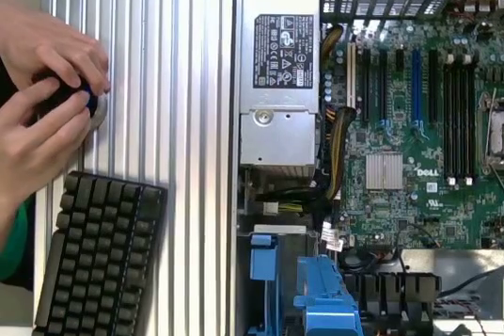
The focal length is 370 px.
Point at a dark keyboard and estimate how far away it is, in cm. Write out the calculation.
Position in the image: (107, 222)
Opposite edges: (42, 288), (137, 310)
Size in pixels = √((137 - 42)² + (310 - 288)²) = 98 px
True size ≈ 11.6 cm
Distance = focal length × true size / size in pixels = 370 × 11.6 / 98 = 43.8 cm
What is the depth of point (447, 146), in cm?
44.7
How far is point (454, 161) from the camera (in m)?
0.45
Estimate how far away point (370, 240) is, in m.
0.45
